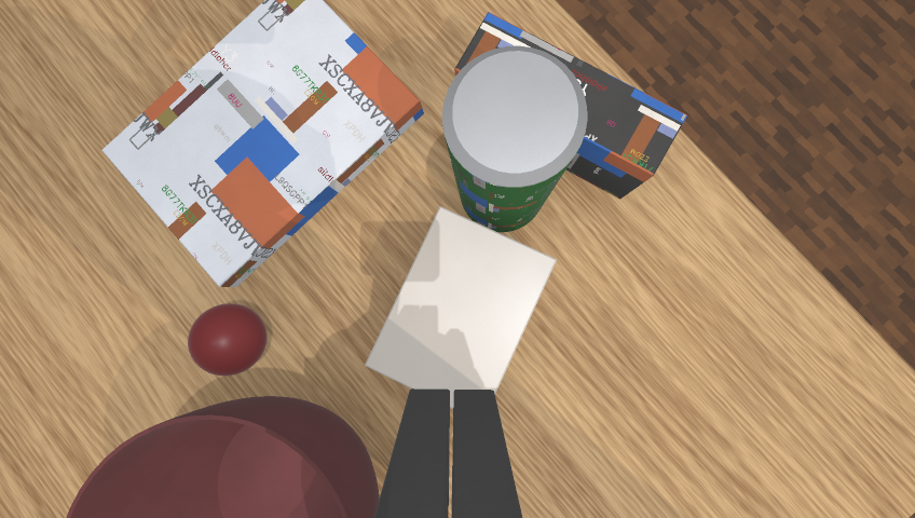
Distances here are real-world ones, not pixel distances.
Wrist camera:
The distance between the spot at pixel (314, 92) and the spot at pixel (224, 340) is 15.6 cm.
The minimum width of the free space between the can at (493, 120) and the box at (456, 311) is 0.6 cm.
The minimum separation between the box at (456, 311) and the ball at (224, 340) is 7.2 cm.
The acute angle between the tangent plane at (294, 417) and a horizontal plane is 87 deg.
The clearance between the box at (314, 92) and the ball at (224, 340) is 1.1 cm.
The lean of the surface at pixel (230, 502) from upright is 90 deg.
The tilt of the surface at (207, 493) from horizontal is 68 deg.
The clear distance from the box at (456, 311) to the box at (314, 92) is 6.5 cm.
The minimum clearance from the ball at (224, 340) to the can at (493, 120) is 14.1 cm.
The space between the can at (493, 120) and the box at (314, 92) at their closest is 4.6 cm.
